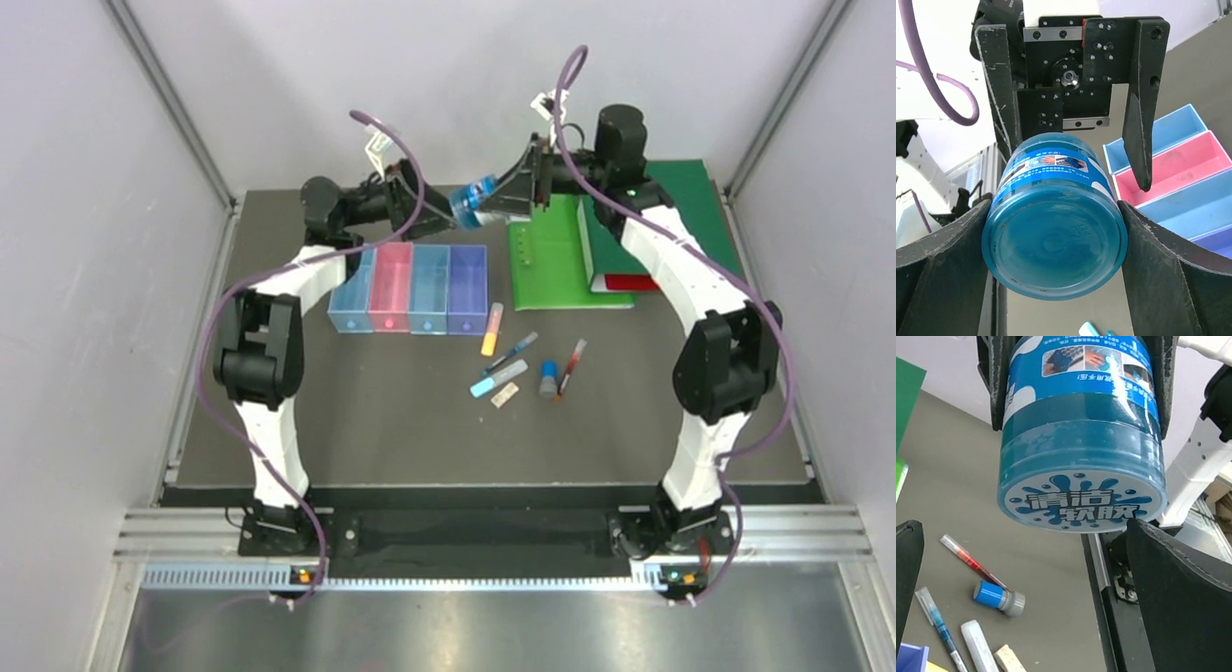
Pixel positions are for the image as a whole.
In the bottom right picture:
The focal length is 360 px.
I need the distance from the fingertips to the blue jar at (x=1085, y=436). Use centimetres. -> about 5.3 cm
